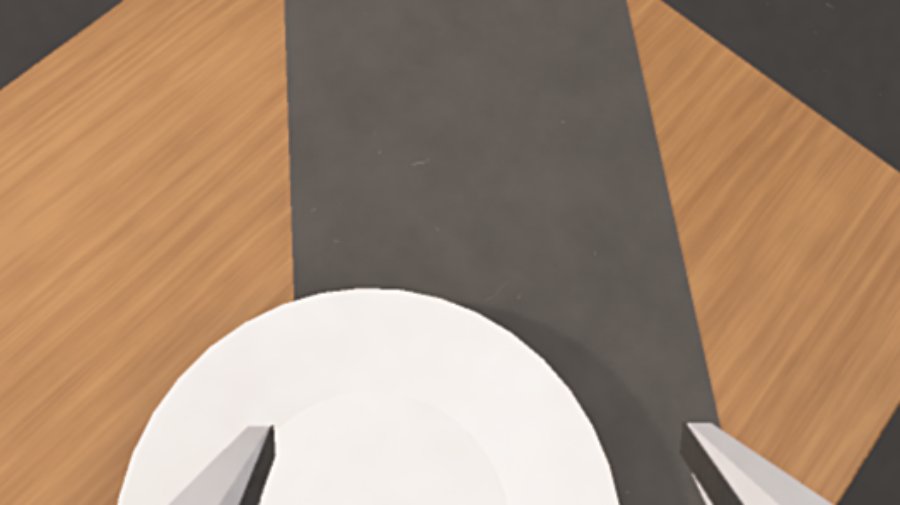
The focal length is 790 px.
Sideways and up-down adjustment to point the claw at the plate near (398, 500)?
(A) right: 0.023 m / down: 0.160 m
(B) left: 0.023 m / down: 0.160 m
(C) left: 0.023 m / up: 0.160 m
(D) right: 0.023 m / up: 0.160 m
(B) left: 0.023 m / down: 0.160 m

Does pixel (450, 386) lie closer than 0.13 m to the tips of the claw?
(A) Yes
(B) No
(B) No

Let me know the depth of the plate.
(A) 0.224 m
(B) 0.821 m
(C) 0.429 m
(C) 0.429 m

